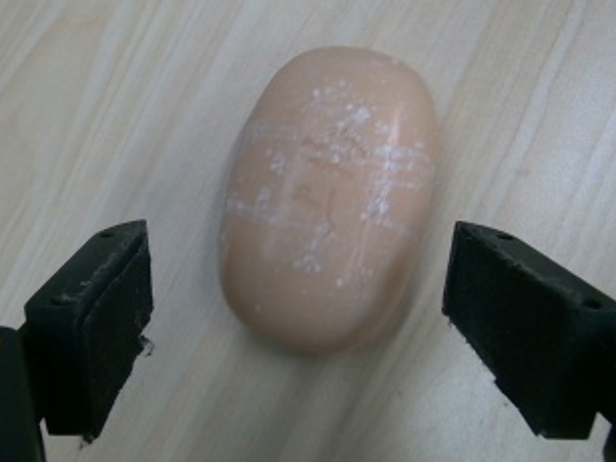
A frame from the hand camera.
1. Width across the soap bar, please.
Around 0.056 m
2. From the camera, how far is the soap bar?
Around 0.119 m
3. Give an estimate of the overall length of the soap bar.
Around 0.089 m
